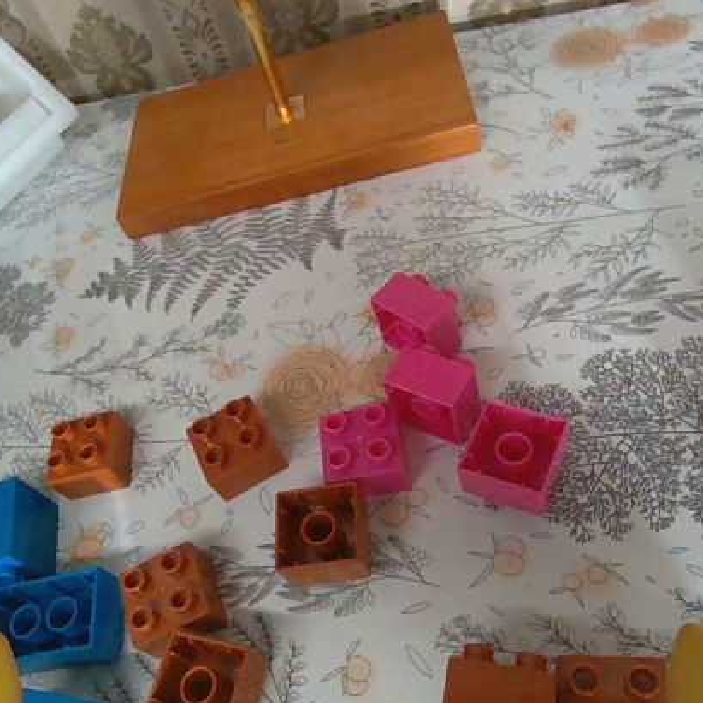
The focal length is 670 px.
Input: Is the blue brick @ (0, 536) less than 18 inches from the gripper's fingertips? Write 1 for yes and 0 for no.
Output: 1
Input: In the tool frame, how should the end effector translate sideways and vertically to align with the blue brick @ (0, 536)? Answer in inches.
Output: left 5.4 inches / down 3.5 inches
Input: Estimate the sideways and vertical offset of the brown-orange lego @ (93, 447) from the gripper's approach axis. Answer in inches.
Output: left 4.2 inches / down 2.7 inches
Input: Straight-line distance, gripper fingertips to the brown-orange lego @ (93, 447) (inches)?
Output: 9.0 inches
